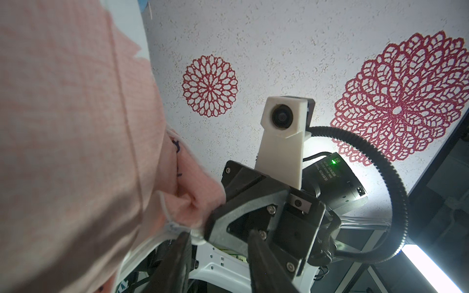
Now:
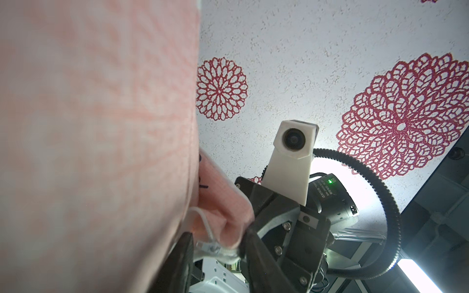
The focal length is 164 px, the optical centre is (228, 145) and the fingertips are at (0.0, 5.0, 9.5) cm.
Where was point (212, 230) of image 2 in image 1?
[169, 211]
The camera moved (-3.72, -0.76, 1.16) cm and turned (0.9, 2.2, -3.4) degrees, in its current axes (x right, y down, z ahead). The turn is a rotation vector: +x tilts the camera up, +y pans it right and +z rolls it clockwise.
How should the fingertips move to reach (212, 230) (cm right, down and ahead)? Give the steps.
Same point in image 1: (169, 211)
Lens distortion: small
Without the rotation = (169, 211) rotated by (-0.9, -2.2, 3.4) degrees = (157, 211)
Parallax in x = 157 - 212 = -55 px
Pixels from centre = 157 - 228 = -71 px
Depth = (focal length × move right - pixels from centre × move ahead) / parallax = (164 × (-3.72) - (-71) × 1.16) / (-55) = (-610.08 - (-82.36)) / (-55) = -527.72 / (-55) = 9.6 cm
Right of the camera ≈ -1.0 cm
Down from the camera ≈ 4.7 cm
From the fingertips = (right, down, depth) - fingertips = (-1.0, 4.7, 9.6) - (0.0, 5.0, 9.5) = (-1.0, -0.3, 0.1) cm
Between the fingers? yes
